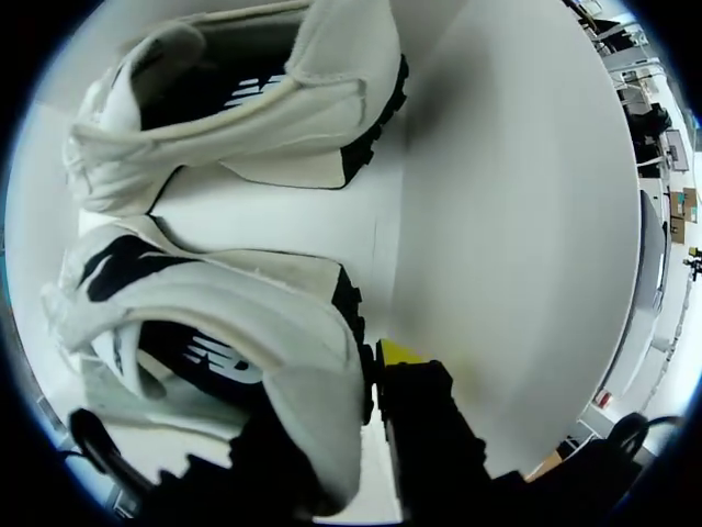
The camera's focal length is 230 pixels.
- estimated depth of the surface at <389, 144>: 6 inches
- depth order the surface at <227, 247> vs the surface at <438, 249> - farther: the surface at <227, 247>
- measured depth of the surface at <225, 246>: 6 inches
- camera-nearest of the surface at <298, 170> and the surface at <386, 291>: the surface at <298, 170>
